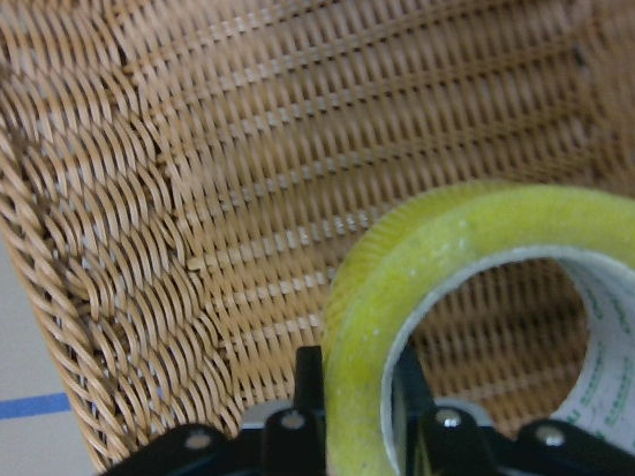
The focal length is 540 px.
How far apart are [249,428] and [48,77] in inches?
6.24

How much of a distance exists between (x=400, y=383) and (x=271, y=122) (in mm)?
134

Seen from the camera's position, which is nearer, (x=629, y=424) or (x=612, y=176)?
(x=629, y=424)

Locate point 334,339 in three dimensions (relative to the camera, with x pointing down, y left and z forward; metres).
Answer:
(0.026, -0.004, 0.139)

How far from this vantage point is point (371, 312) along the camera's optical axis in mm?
137

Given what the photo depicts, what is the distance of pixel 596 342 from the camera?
189 mm

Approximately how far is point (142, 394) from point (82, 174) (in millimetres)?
85

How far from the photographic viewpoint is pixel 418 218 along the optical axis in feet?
0.454

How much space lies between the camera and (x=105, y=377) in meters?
0.189

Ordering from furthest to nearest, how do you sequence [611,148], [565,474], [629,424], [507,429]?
1. [507,429]
2. [611,148]
3. [629,424]
4. [565,474]

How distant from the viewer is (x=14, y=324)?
26.7 cm

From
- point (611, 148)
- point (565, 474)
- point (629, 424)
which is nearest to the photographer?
point (565, 474)

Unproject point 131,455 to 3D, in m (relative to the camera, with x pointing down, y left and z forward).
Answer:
(0.041, 0.035, 0.100)

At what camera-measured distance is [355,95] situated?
0.737ft

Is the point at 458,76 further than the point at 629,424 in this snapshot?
Yes

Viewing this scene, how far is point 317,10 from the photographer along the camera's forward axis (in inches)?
8.58

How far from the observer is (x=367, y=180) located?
0.763 feet

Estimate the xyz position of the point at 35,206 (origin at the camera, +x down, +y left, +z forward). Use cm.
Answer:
(-1.1, 9.6, 18.3)

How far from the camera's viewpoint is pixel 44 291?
0.185m

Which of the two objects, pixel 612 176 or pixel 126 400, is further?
pixel 612 176

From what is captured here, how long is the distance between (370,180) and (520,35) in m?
0.083

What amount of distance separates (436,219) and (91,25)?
169mm

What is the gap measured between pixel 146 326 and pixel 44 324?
38 millimetres
